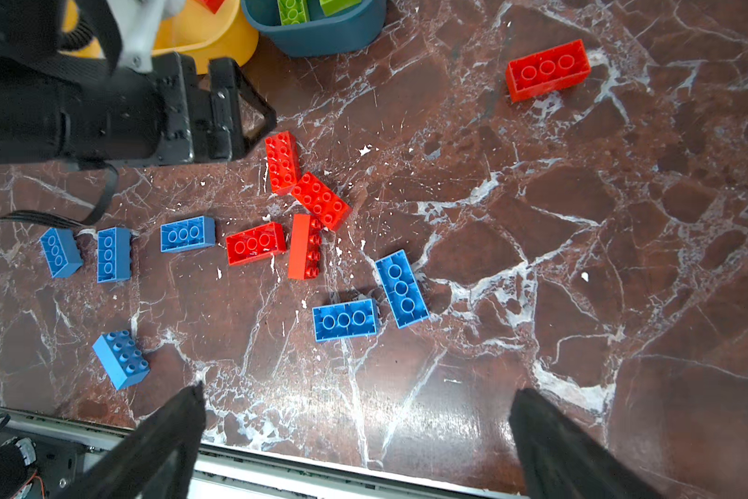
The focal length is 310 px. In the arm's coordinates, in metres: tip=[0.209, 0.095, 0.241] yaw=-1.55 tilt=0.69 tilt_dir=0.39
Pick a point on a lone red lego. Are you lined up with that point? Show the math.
Lone red lego: pixel (548, 69)
Going straight down, the gripper lands at: (413, 319)
Error right in the picture ≈ 0.136 m
Error up in the picture ≈ 0.221 m
Picture right, in the arm's axes = (cos(yaw), sin(yaw)) = (cos(-1.55), sin(-1.55)) = (0.021, -1.000)
Picture up, in the arm's axes = (-sin(yaw), cos(yaw)) = (1.000, 0.021)
Move = error right × picture right + error up × picture up = 0.136 × (0.021, -1.000) + 0.221 × (1.000, 0.021) = (0.224, -0.131) m
Target = tip + move = (0.209, 0.095) + (0.224, -0.131) = (0.433, -0.036) m
Length of the move = √(0.224² + (-0.131)²) = 0.259 m
Lined up (within 0.02 m)? 0.259 ≥ 0.02, so no
